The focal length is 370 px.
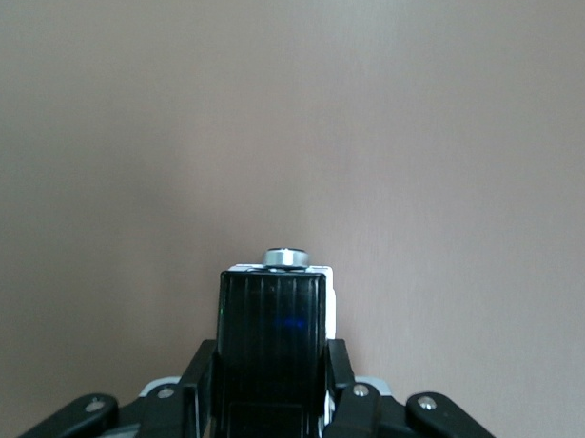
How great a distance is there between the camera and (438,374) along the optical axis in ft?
0.598

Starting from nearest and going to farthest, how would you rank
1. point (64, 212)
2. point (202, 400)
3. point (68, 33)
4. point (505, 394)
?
point (202, 400), point (505, 394), point (64, 212), point (68, 33)

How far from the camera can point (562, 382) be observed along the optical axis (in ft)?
0.587

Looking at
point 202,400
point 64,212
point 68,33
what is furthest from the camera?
point 68,33

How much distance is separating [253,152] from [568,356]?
19.5 cm

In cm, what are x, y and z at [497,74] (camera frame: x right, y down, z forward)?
(12.2, -8.6, 21.7)

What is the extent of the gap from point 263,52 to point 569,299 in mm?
219

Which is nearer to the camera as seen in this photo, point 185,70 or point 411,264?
point 411,264

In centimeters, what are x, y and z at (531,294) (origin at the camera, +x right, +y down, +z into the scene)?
(12.4, 3.9, 18.9)

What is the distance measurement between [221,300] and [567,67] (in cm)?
23.7

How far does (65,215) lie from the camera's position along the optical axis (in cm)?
20.7

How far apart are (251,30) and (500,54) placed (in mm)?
152

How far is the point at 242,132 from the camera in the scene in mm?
214

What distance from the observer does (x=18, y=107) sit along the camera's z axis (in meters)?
0.222

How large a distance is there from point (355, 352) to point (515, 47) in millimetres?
203

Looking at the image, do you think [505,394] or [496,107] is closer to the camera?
[505,394]

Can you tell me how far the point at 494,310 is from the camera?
0.617 ft

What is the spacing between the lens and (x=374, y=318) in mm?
190

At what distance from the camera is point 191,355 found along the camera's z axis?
0.189m

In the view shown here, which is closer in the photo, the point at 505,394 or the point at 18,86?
the point at 505,394

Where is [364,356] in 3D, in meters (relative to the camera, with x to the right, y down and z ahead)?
(0.037, 0.070, 0.186)

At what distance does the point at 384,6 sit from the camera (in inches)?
9.01

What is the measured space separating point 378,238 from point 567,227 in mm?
102
